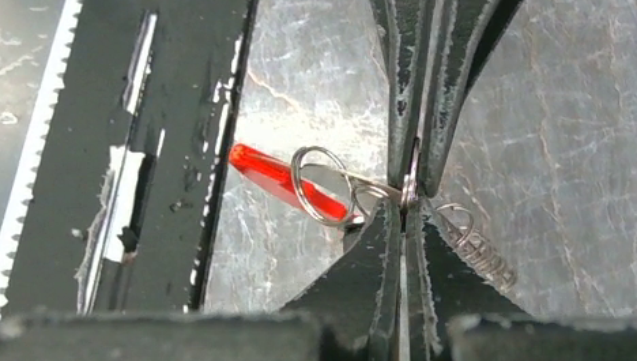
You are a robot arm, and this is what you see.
Question: From the camera's point of view, is the spot at (206, 32) or the spot at (603, 236) farther away?
Answer: The spot at (206, 32).

Question: From the camera's point of view, is the spot at (583, 236) or the spot at (364, 264) farther away?
Answer: The spot at (583, 236).

Question: From the camera's point of view, is the spot at (38, 0) or the spot at (276, 292) farther away?
Answer: The spot at (38, 0).

Question: In this picture, how far from the camera is the spot at (381, 301)? Answer in centimeters.
Answer: 8.4 cm.

Question: Give the 3D distance separating the spot at (381, 301) and the spot at (603, 236). Answer in centimeters.
Answer: 31.3 cm.

